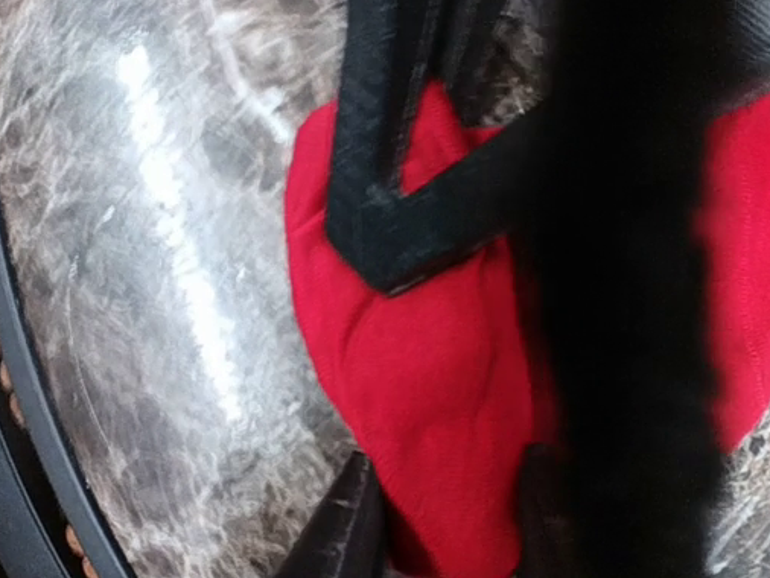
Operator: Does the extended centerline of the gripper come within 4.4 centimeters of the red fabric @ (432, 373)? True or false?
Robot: True
